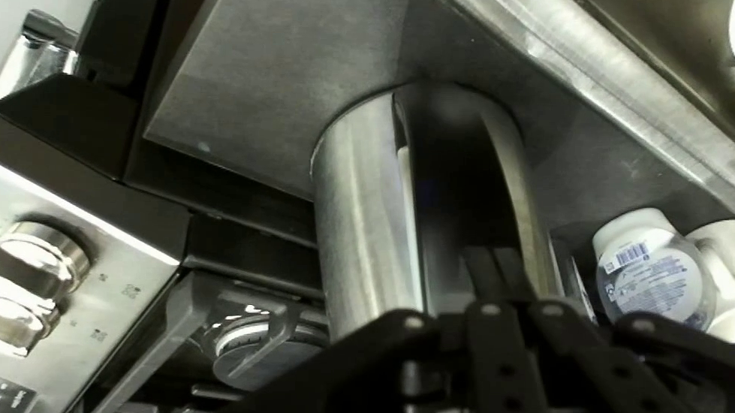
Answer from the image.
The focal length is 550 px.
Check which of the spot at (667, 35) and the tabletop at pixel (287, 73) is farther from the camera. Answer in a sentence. The spot at (667, 35), it's more distant.
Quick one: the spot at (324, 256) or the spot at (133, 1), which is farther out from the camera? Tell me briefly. The spot at (133, 1).
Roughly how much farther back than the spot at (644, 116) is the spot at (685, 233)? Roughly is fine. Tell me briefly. 12 cm behind.
